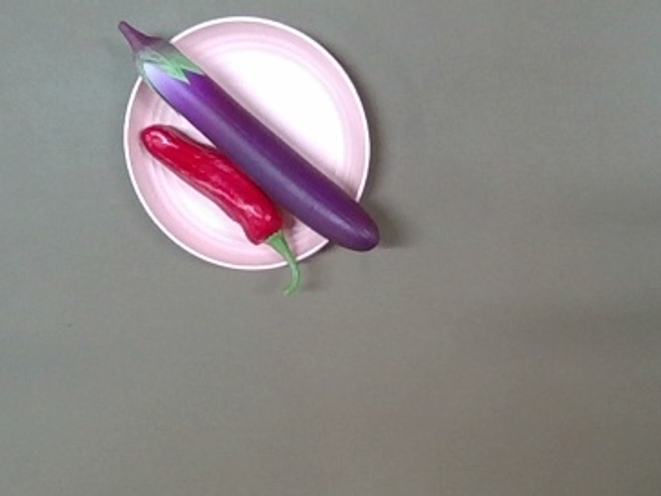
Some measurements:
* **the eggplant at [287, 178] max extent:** 9.4 inches
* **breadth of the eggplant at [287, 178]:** 1.5 inches
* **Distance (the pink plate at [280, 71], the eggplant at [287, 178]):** 3.9 inches
